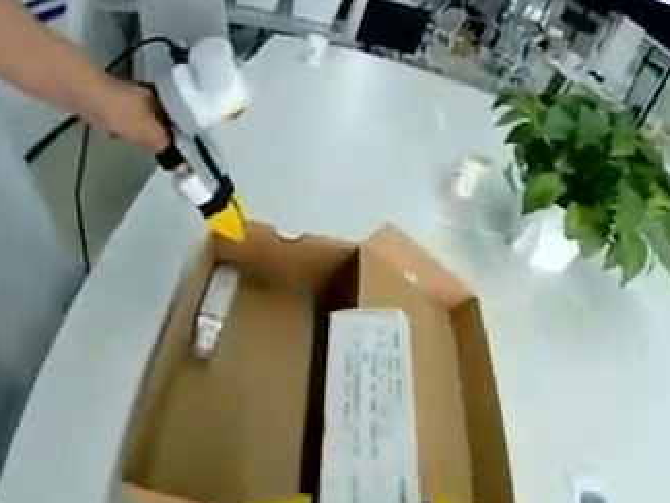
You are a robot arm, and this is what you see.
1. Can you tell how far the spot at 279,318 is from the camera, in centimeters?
~47.1cm
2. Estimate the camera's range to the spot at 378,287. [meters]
~0.434m
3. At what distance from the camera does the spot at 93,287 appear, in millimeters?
~440mm
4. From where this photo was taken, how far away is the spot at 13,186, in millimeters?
~324mm
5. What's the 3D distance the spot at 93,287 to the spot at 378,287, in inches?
~12.5in
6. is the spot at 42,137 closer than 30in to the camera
no
